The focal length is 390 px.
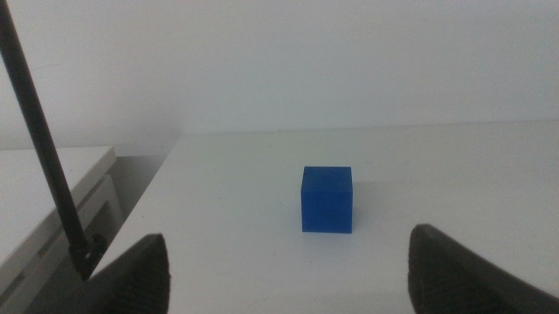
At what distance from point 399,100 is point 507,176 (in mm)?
200

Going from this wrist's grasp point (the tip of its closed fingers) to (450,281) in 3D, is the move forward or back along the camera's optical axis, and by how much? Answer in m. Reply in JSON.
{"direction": "back", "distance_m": 0.026}

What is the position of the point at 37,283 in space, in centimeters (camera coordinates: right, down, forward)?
(-26.9, 14.1, 44.3)

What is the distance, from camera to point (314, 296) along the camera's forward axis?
336mm

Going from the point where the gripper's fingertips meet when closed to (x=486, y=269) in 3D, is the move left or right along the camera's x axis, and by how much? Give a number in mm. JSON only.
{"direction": "right", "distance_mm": 42}

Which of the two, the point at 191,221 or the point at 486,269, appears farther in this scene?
the point at 191,221

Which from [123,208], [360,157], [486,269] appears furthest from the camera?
[123,208]

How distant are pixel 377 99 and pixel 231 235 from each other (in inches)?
13.30

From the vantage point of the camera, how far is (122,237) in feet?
1.429

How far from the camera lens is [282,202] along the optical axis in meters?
0.468

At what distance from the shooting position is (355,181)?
49.8 cm

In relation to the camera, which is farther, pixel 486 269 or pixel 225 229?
pixel 225 229

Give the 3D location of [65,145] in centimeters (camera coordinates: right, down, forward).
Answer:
(-37.2, -2.1, 69.1)

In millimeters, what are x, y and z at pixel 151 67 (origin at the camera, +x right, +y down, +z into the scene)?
(-198, -140, 618)

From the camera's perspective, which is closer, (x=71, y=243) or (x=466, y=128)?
(x=71, y=243)

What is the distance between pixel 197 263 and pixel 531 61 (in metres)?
0.550

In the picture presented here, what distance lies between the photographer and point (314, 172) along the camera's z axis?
16.62 inches

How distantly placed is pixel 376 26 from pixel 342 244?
1.109 feet

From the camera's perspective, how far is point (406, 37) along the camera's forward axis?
57.8 cm

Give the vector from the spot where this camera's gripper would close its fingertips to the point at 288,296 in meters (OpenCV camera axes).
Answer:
(0.004, 0.088, 0.220)

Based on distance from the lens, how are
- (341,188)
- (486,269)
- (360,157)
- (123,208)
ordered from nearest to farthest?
(486,269) < (341,188) < (360,157) < (123,208)

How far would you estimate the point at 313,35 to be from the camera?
58.2 cm

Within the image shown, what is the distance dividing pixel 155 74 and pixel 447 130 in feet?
1.520

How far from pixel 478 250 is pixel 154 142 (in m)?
0.518

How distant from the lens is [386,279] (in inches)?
13.71

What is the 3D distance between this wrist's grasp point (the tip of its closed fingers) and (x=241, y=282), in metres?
0.256

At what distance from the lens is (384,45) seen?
1.917 ft
